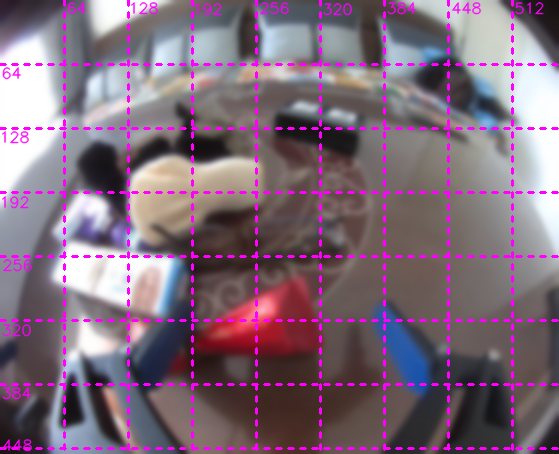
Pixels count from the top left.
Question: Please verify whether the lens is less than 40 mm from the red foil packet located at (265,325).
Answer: No

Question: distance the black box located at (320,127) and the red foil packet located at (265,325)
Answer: Best guess: 202 mm.

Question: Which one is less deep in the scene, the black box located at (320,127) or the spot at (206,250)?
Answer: The spot at (206,250) is the nearer one.

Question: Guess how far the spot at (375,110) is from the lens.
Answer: Close to 308 mm.

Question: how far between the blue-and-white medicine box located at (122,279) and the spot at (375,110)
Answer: I get 422 mm.

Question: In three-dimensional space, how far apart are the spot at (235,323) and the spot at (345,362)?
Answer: Roughly 71 mm.

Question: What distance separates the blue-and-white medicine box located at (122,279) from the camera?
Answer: Maybe 113 mm.

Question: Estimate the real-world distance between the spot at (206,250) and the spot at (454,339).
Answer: It's about 206 mm.

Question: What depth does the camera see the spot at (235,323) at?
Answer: Looks like 102 mm.

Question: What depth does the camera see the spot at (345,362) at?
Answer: Estimated at 112 mm.

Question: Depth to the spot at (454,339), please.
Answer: It's 111 mm away.

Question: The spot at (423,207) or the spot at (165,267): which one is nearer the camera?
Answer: That would be the spot at (165,267).

